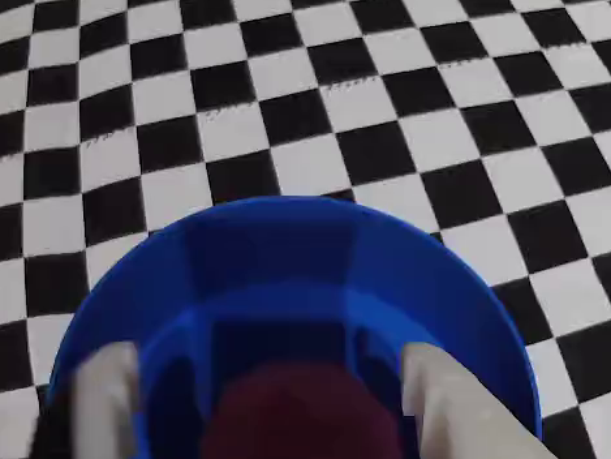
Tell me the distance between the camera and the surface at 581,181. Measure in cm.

21.0

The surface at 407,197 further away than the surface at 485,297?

yes

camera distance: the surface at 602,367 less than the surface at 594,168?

yes

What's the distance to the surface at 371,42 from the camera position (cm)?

24.5

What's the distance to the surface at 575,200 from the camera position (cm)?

20.6

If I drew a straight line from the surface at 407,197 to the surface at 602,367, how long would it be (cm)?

7.7

